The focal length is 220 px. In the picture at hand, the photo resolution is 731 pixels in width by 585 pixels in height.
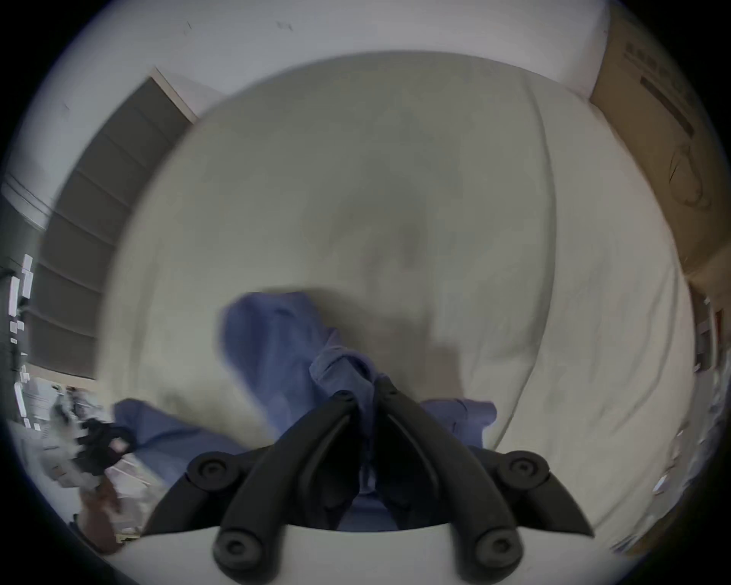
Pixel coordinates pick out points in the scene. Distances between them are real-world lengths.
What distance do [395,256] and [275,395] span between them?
0.143 m

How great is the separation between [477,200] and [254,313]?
0.685ft

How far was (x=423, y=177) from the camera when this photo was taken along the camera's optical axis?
0.572ft

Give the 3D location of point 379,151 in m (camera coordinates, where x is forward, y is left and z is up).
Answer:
(0.195, -0.015, 0.147)

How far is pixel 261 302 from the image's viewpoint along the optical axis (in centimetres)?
16.1

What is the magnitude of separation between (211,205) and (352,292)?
10.15 inches

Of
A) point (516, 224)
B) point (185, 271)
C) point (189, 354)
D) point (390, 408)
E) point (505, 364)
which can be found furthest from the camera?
point (185, 271)

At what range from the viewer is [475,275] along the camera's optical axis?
5.63 inches

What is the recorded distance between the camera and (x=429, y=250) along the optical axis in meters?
0.155

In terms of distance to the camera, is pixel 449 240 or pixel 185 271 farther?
pixel 185 271

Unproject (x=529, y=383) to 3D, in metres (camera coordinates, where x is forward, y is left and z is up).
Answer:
(0.114, -0.115, -0.063)

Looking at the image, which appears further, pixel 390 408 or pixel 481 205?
pixel 481 205

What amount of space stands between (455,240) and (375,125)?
18.3 cm

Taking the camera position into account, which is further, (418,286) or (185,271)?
(185,271)

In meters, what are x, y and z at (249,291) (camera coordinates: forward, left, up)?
(0.182, 0.107, 0.002)

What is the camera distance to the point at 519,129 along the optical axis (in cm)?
17.4

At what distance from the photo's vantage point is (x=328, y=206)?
0.611ft

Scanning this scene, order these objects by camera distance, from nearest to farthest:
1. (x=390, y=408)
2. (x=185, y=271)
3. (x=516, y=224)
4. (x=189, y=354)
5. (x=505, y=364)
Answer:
(x=390, y=408) → (x=505, y=364) → (x=516, y=224) → (x=189, y=354) → (x=185, y=271)

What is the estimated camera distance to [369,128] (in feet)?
0.694

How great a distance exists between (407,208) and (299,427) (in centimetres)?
16.8

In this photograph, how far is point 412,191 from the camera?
0.172m

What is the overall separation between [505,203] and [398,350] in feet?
0.501

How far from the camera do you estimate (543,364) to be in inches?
4.51
